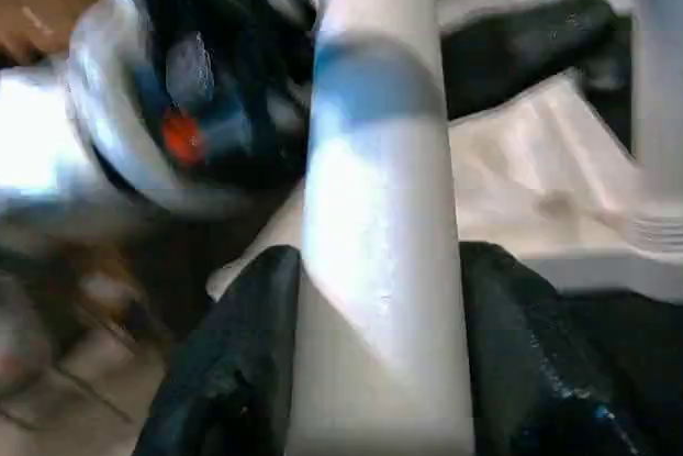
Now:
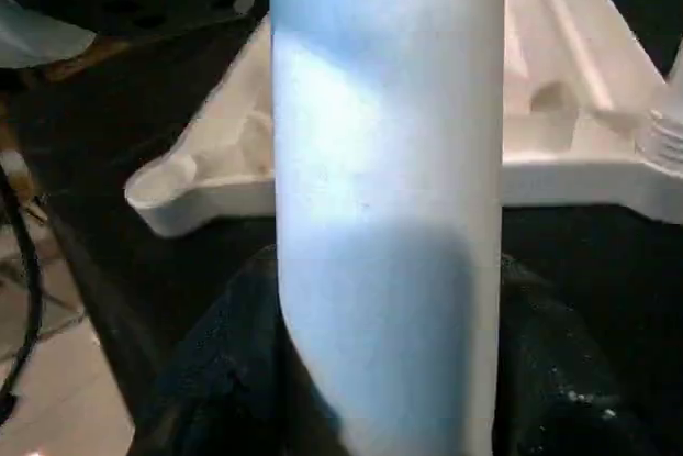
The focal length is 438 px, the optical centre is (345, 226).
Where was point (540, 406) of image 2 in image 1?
on the gripper
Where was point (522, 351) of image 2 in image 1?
on the gripper
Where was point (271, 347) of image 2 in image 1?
on the gripper
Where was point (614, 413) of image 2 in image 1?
on the gripper
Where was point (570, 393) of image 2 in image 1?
on the gripper
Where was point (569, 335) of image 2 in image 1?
on the gripper
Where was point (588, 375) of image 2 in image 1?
on the gripper
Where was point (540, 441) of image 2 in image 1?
on the gripper
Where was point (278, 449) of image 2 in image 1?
on the gripper
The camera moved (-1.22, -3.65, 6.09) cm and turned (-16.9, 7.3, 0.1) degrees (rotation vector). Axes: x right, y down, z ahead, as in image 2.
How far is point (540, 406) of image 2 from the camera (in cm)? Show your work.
In image 1: it moves with the camera, so can't triangulate
Depth by eye ≈ 6.5 cm
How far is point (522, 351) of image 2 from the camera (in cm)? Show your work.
In image 1: it moves with the camera, so can't triangulate
Depth by eye ≈ 7.2 cm
